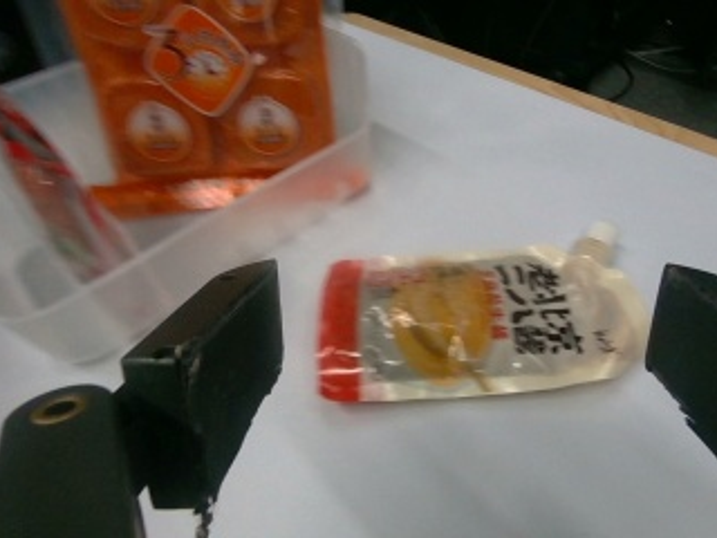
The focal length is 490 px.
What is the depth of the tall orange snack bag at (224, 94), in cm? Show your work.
Physical span ≈ 14.0 cm
Opposite edges: (100, 108), (327, 83)
Apparent span = √((327 - 100)² + (108 - 83)²) = 228 px
Depth = focal length × physical span / apparent span = 490 × 14.0 / 228 = 30.1 cm
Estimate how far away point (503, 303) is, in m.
0.245
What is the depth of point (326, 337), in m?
0.234
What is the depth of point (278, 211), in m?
0.286
